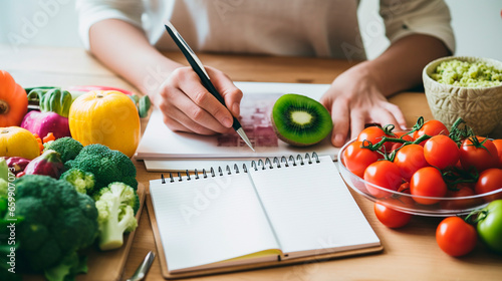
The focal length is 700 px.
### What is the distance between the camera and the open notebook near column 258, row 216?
Maybe 61.5 cm.

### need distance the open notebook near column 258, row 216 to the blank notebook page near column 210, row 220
~4.3 cm

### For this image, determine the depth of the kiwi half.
74.2 cm, roughly.

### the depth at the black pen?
It's 74.3 cm away.

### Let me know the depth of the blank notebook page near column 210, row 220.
The blank notebook page near column 210, row 220 sits about 61.5 cm away.

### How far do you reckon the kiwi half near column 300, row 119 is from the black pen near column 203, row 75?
The distance is about 11.4 cm.

